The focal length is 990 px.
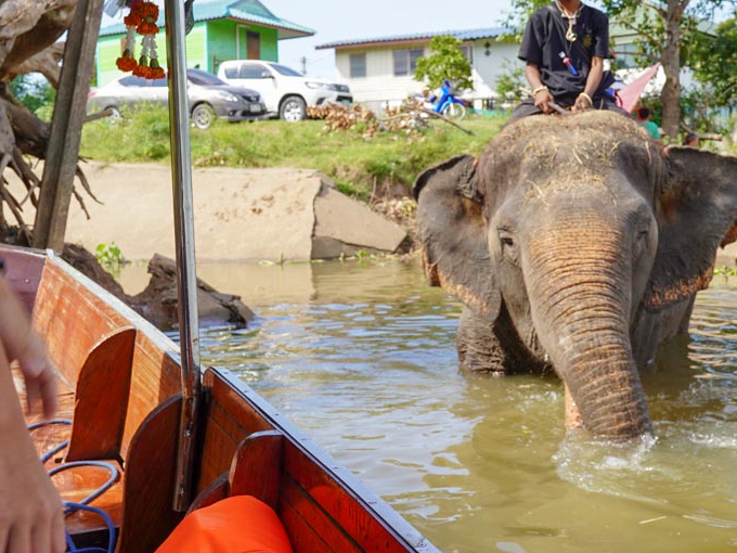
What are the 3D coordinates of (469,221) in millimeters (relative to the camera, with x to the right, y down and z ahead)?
(744, -407, 7231)

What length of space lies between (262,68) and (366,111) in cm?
638

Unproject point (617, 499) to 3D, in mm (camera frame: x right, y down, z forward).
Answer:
(1189, 1051, 4801)

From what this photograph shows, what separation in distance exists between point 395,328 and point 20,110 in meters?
5.37

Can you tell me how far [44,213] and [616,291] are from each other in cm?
614

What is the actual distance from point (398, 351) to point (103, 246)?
7805 mm

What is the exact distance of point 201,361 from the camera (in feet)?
11.8

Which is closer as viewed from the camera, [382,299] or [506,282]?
[506,282]

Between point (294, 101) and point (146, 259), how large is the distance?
13.5 m

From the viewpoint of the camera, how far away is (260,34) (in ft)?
134

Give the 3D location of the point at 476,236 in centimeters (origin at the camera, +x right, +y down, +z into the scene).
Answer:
(79, -29, 718)

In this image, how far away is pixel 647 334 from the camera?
6913 millimetres

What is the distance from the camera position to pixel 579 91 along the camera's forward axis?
24.9 ft

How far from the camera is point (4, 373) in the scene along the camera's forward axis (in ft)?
3.94

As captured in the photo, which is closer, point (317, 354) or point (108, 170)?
point (317, 354)

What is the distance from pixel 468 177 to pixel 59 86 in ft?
15.7

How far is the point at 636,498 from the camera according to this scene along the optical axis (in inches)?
189

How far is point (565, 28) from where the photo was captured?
24.9 feet

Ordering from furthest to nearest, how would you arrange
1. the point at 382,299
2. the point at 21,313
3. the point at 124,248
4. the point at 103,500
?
1. the point at 124,248
2. the point at 382,299
3. the point at 103,500
4. the point at 21,313

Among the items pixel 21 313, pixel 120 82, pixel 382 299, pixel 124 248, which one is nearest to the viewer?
pixel 21 313

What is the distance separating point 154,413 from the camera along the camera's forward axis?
3324 mm

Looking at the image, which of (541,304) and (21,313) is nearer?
(21,313)

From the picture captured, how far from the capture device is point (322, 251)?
1745 cm
